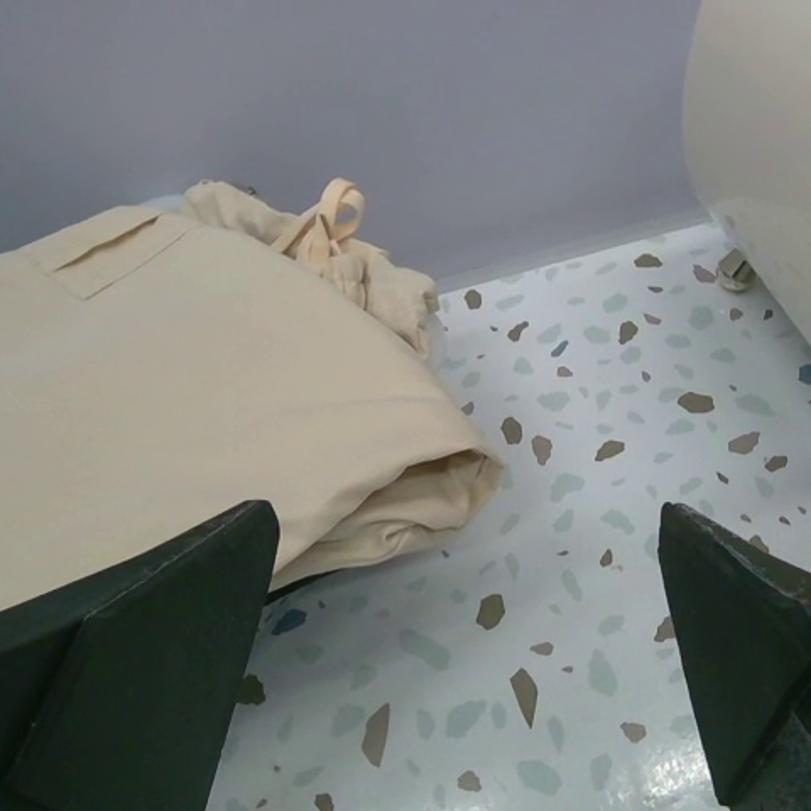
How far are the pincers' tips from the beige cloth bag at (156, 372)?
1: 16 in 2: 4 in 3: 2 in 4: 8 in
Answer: 4
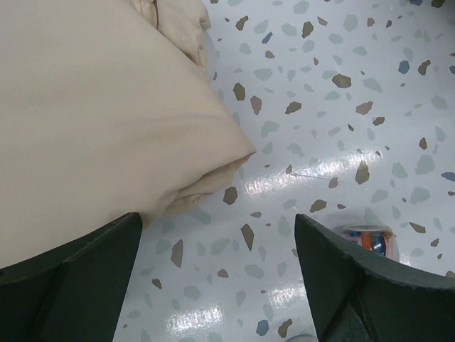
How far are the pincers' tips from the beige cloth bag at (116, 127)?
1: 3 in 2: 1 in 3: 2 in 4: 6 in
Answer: 1
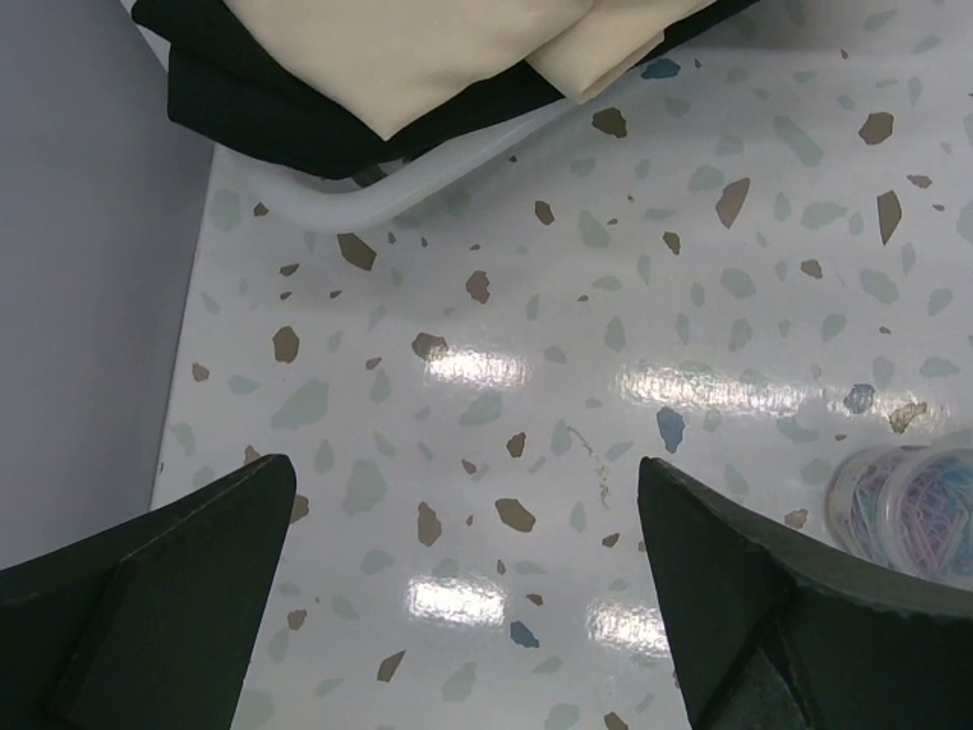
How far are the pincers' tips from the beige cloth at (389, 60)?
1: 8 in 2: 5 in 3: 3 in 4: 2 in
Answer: 2
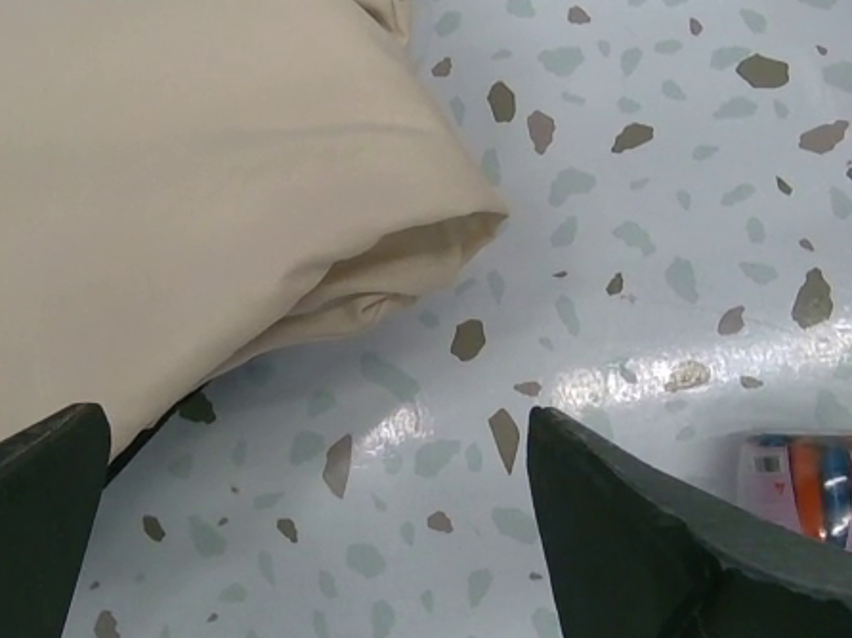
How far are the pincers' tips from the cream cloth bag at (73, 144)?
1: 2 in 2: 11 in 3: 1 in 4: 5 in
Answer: 4
